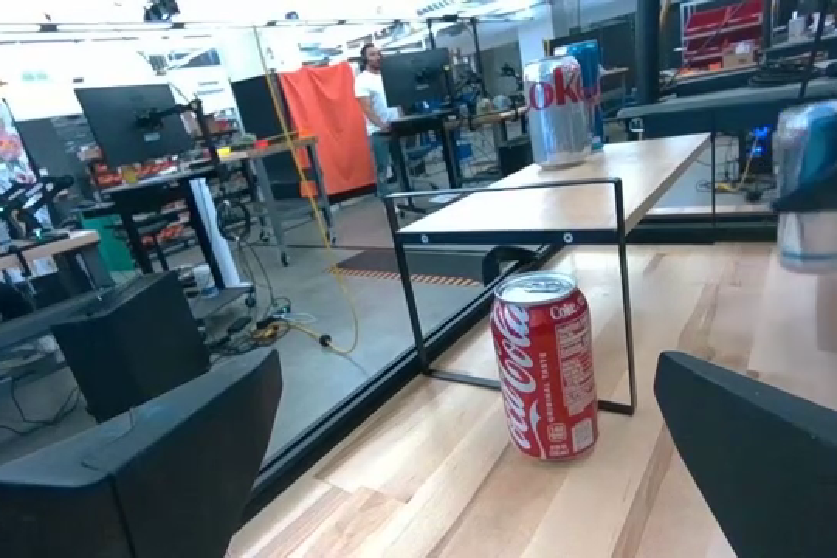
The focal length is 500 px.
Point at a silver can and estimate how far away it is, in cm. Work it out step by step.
Pixel: (560, 129)
Edge pixels: (528, 116), (587, 107)
Span in the image = √((587 - 528)² + (116 - 107)²) = 60 px
True span ≈ 6.8 cm
Distance from the camera = focal length × true span / span in the image = 500 × 6.8 / 60 = 56.7 cm
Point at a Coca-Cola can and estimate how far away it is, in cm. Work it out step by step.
Pixel: (541, 327)
Edge pixels: (536, 273), (554, 459)
Span in the image = √((554 - 536)² + (459 - 273)²) = 187 px
True span ≈ 12.6 cm
Distance from the camera = focal length × true span / span in the image = 500 × 12.6 / 187 = 33.7 cm
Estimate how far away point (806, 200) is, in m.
0.391
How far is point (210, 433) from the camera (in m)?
0.077
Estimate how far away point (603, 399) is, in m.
0.403
